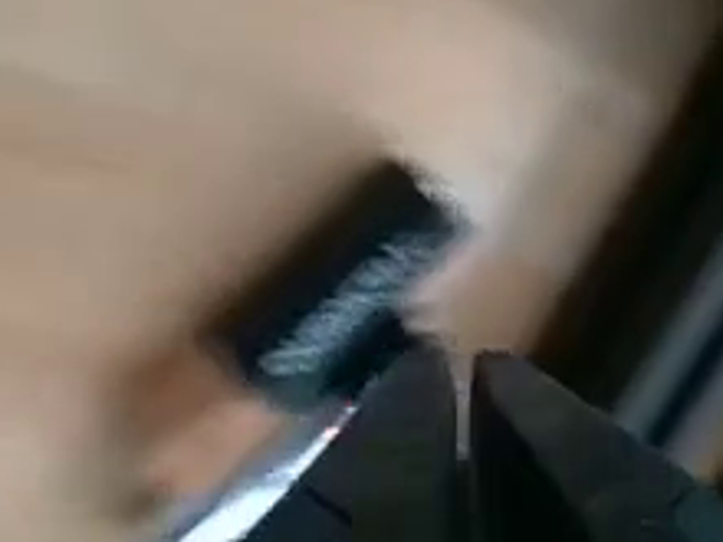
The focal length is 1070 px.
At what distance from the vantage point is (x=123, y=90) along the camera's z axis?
4.49 inches

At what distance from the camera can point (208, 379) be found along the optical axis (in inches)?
5.39

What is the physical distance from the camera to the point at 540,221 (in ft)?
0.474

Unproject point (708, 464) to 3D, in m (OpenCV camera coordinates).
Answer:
(0.052, 0.029, 0.162)

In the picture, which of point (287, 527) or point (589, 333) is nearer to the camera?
point (287, 527)

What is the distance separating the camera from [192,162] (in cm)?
12.1

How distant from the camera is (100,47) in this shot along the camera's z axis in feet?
0.364

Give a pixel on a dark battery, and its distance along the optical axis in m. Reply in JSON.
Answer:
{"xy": [336, 316], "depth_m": 0.129}

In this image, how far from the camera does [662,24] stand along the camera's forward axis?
13.6cm

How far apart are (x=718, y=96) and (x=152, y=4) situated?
0.252ft

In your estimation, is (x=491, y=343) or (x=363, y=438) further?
(x=491, y=343)

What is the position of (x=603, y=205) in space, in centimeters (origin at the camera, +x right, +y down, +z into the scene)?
(3.4, -0.9, 14.7)

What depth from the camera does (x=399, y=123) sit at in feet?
0.423

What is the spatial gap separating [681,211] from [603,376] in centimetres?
2.5

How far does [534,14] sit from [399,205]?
0.028 meters

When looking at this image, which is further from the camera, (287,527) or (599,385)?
(599,385)

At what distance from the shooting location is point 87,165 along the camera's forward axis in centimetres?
11.7
